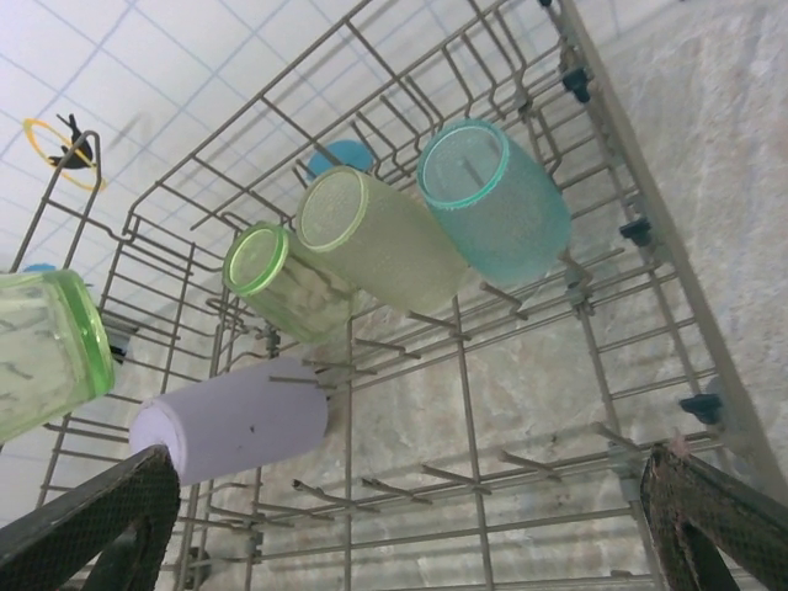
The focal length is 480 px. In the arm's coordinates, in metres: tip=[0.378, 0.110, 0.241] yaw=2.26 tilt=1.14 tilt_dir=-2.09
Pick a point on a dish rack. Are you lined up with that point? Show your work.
Dish rack: at (622, 292)
Spot straight below the gripper: (677, 547)
Error right in the image ≈ 0.009 m (measured parallel to the ground, though from here the point appears left of the landing spot)
Error up in the image ≈ 0.151 m
Image right, in the arm's axes = (cos(yaw), sin(yaw)) = (cos(2.26), sin(2.26)) = (-0.636, 0.772)
Image up, in the arm's axes = (-sin(yaw), cos(yaw)) = (-0.772, -0.636)
Move = error right * image right + error up * image up = 0.009 * (-0.636, 0.772) + 0.151 * (-0.772, -0.636) = (-0.122, -0.089) m
New position = tip + move = (0.378, 0.110) + (-0.122, -0.089) = (0.256, 0.021) m
Distance to move = sqrt((-0.122)^2 + (-0.089)^2) = 0.151 m
Lined up (within 0.02 m)? 0.151 >= 0.02, so no
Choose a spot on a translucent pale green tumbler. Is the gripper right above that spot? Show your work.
Translucent pale green tumbler: at (382, 240)
Spot straight below the gripper: (677, 547)
Error right in the image ≈ -0.094 m
Error up in the image ≈ 0.166 m
Image right, in the arm's axes = (cos(yaw), sin(yaw)) = (cos(2.26), sin(2.26)) = (-0.636, 0.772)
Image up, in the arm's axes = (-sin(yaw), cos(yaw)) = (-0.772, -0.636)
Move = error right * image right + error up * image up = -0.094 * (-0.636, 0.772) + 0.166 * (-0.772, -0.636) = (-0.068, -0.178) m
New position = tip + move = (0.378, 0.110) + (-0.068, -0.178) = (0.310, -0.068) m
Distance to move = sqrt((-0.068)^2 + (-0.178)^2) = 0.191 m
Lined up (within 0.02 m)? 0.191 >= 0.02, so no
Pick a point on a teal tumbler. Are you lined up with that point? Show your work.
Teal tumbler: at (494, 200)
Spot straight below the gripper: (677, 547)
Error right in the image ≈ -0.018 m
Error up in the image ≈ 0.156 m
Image right, in the arm's axes = (cos(yaw), sin(yaw)) = (cos(2.26), sin(2.26)) = (-0.636, 0.772)
Image up, in the arm's axes = (-sin(yaw), cos(yaw)) = (-0.772, -0.636)
Move = error right * image right + error up * image up = -0.018 * (-0.636, 0.772) + 0.156 * (-0.772, -0.636) = (-0.109, -0.113) m
New position = tip + move = (0.378, 0.110) + (-0.109, -0.113) = (0.269, -0.003) m
Distance to move = sqrt((-0.109)^2 + (-0.113)^2) = 0.157 m
Lined up (within 0.02 m)? 0.157 >= 0.02, so no
